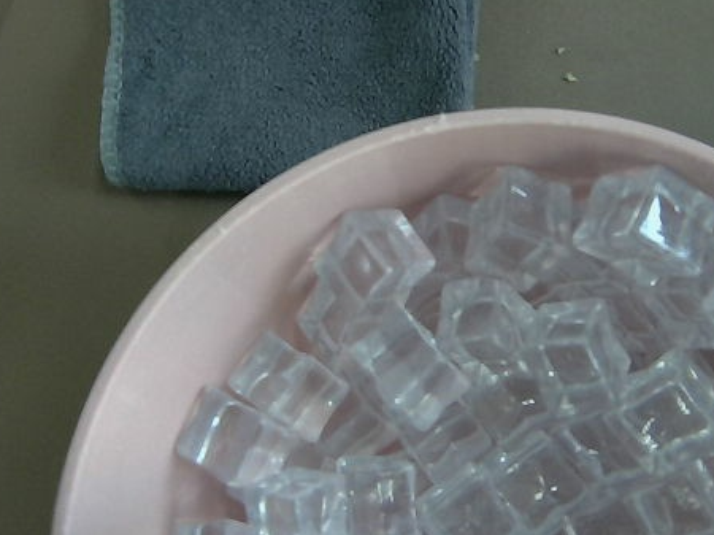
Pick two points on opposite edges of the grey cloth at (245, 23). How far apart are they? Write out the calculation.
Physical size ≈ 12.5 cm
Opposite edges: (111, 23), (475, 23)
Size in the image = 475 − 111 = 364 px
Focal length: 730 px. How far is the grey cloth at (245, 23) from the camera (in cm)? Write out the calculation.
Distance from the camera = focal length × physical size ÷ size in the image = 730 × 12.5 ÷ 364 = 25.1 cm
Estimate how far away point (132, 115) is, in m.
0.244
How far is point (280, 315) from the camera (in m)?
0.209
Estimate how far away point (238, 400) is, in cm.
20.3
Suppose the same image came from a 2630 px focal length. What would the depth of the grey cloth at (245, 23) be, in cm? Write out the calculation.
Distance from the camera = focal length × physical size ÷ size in the image = 2630 × 12.5 ÷ 364 = 90.3 cm
